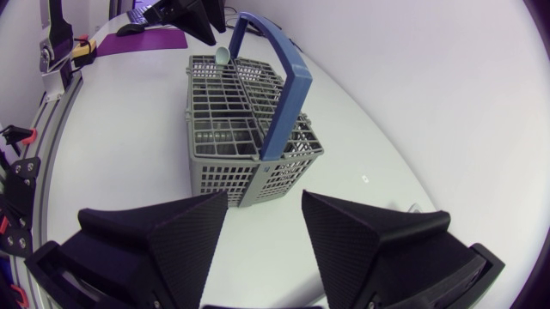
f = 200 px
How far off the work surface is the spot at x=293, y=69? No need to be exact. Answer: Its height is 21 cm.
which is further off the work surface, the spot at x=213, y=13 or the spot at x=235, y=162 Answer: It's the spot at x=213, y=13.
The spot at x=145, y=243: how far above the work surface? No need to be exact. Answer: It's 20 cm up.
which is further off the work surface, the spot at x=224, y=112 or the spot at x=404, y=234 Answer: It's the spot at x=404, y=234.
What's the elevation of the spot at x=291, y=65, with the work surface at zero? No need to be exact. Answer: It's 21 cm up.
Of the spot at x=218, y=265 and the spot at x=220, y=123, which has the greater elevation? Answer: It's the spot at x=220, y=123.
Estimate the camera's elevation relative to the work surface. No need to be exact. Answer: It's 26 cm up.
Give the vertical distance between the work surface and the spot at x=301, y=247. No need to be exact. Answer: Its height is 0 cm.
